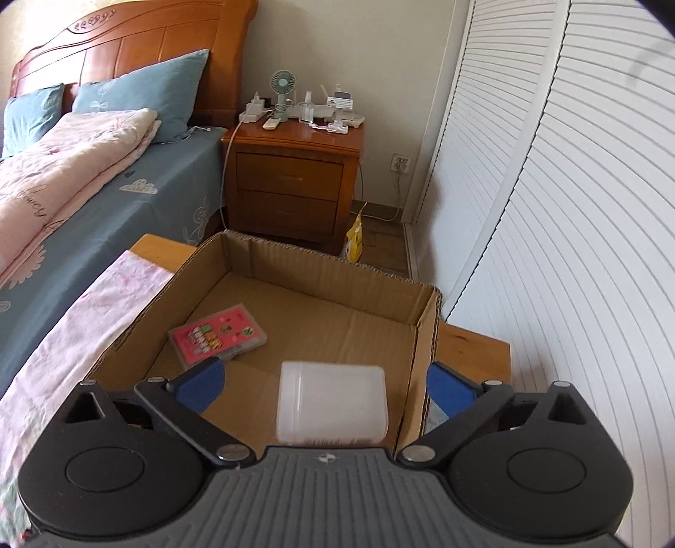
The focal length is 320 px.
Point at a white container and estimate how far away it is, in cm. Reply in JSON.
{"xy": [333, 404], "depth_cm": 22.5}
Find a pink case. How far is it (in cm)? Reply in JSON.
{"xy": [217, 337], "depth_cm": 29.5}
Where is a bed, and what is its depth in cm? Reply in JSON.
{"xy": [85, 177], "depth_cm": 64.2}
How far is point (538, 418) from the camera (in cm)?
6.2
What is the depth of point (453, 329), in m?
0.373
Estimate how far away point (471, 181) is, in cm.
82.7
